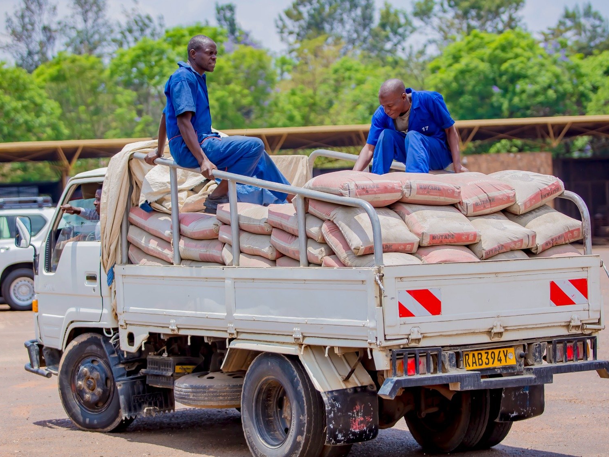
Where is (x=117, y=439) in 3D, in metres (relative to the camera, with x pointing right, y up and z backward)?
(-1.47, -1.65, -13.14)

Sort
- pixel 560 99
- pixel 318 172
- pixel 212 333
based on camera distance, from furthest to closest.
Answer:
pixel 560 99 → pixel 318 172 → pixel 212 333

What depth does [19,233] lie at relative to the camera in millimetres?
14620

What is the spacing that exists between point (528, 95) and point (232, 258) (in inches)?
2700

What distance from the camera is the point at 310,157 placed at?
15086mm

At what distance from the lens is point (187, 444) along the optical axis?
1258 cm

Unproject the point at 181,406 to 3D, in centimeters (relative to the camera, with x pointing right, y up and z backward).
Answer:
(-117, -169, -1600)

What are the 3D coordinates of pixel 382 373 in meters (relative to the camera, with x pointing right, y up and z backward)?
(0.44, -0.82, -9.56)

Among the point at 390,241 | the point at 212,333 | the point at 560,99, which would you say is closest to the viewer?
the point at 390,241

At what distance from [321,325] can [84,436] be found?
4.37m

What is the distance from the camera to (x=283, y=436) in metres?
10.5

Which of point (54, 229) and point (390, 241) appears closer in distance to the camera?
point (390, 241)

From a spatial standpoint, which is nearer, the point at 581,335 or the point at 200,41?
the point at 581,335

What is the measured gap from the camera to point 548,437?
1225 centimetres

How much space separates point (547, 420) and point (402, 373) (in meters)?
4.57

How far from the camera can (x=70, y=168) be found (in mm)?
54984

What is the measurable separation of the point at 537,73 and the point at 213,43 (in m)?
66.8

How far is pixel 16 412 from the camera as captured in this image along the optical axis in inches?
604

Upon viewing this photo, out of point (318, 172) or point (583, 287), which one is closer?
point (583, 287)

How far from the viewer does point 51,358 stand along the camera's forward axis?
14777 mm

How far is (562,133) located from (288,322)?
4600cm

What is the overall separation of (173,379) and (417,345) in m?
3.63

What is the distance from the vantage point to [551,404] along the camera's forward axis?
47.2 ft
